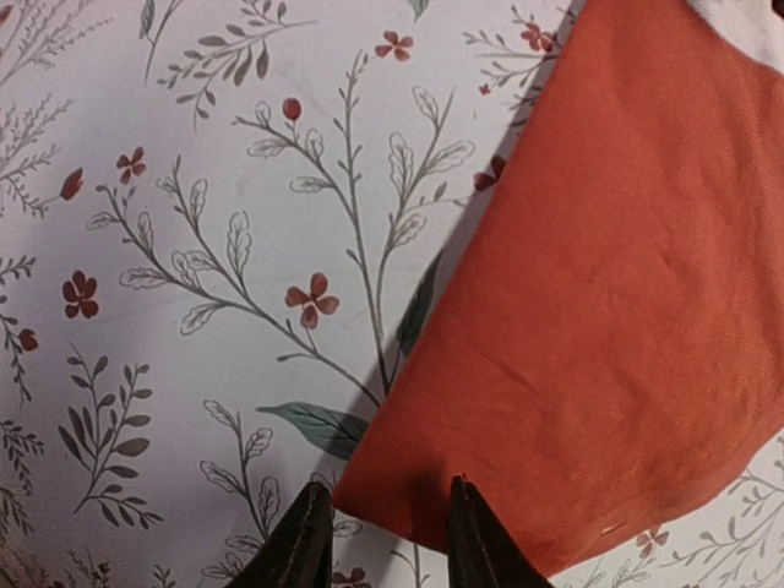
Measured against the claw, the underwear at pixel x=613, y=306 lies right.
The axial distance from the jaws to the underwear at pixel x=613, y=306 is 32 millimetres.
